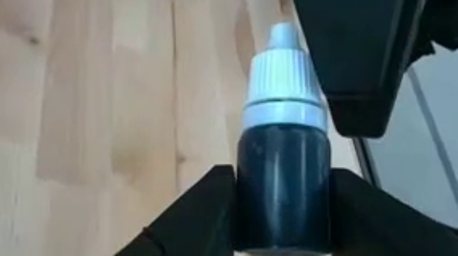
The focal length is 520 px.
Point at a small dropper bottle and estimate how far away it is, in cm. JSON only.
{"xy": [281, 161], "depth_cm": 9.8}
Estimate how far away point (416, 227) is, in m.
0.08
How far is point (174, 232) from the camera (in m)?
0.07
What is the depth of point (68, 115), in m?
0.31
